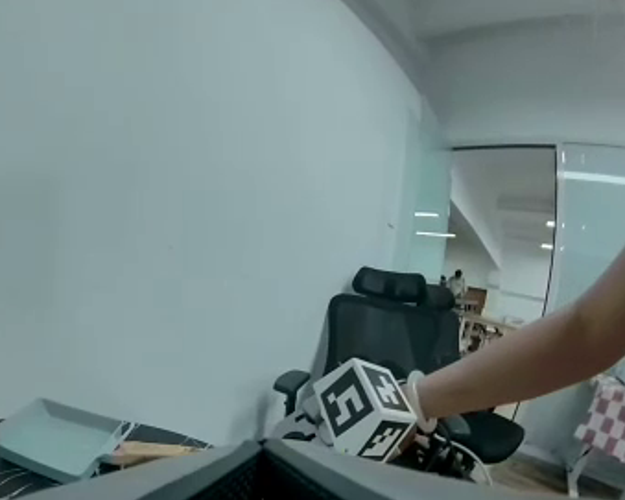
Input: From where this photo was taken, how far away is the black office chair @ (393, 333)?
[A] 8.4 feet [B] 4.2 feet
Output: [B] 4.2 feet
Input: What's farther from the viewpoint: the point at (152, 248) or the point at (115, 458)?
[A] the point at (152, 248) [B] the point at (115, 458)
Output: [A] the point at (152, 248)
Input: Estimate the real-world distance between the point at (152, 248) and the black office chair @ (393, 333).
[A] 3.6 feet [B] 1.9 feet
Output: [A] 3.6 feet
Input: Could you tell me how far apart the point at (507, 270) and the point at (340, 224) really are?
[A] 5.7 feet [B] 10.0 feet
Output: [B] 10.0 feet
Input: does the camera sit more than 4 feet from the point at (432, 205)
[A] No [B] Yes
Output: [B] Yes
